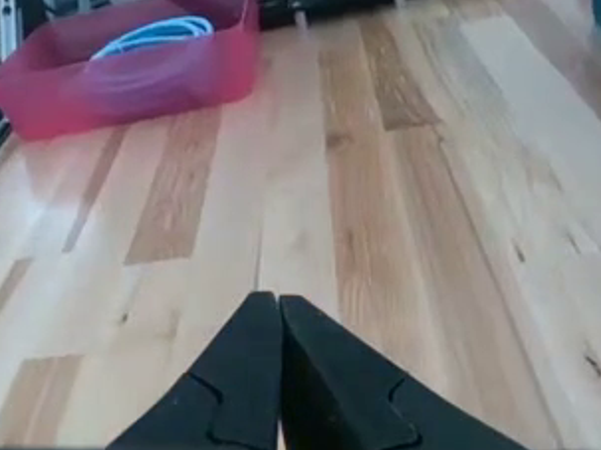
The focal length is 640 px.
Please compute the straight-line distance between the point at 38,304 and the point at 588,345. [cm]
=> 30.2
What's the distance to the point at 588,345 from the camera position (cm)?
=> 29.3
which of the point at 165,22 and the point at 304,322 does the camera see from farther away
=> point at 165,22
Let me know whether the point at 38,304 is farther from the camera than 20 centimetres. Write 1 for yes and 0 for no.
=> 1
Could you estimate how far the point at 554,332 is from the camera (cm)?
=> 30.2
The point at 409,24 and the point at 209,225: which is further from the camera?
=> point at 409,24
